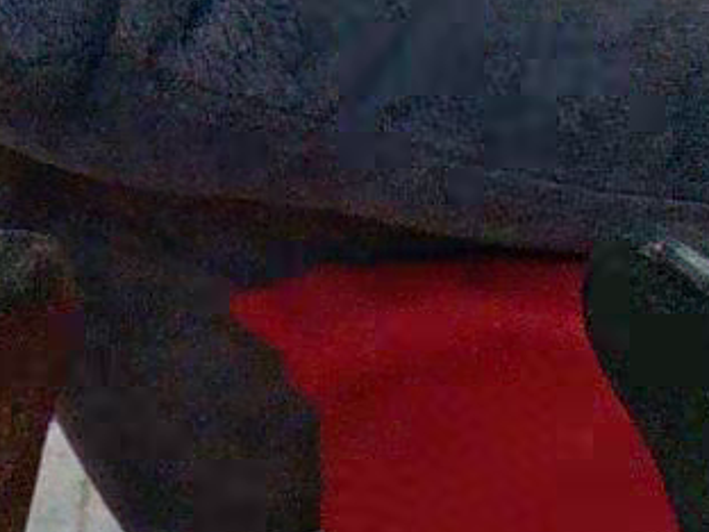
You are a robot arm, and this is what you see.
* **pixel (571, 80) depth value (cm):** 18.2
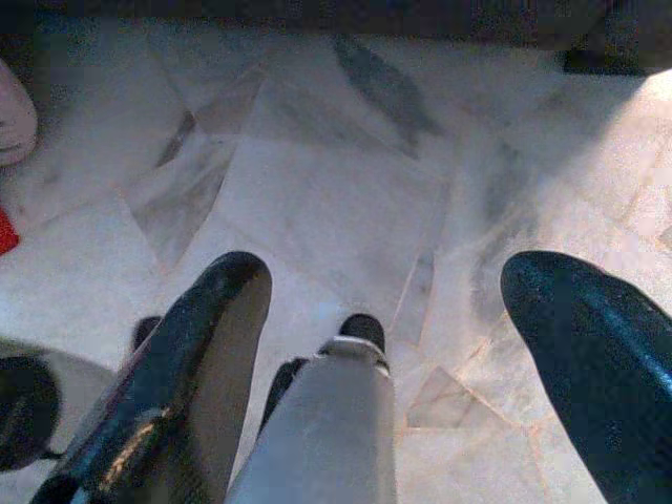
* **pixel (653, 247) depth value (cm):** 57.9
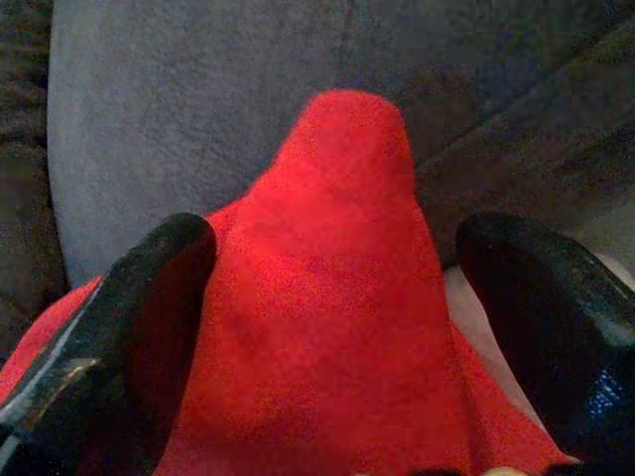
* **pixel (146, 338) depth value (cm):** 6.5
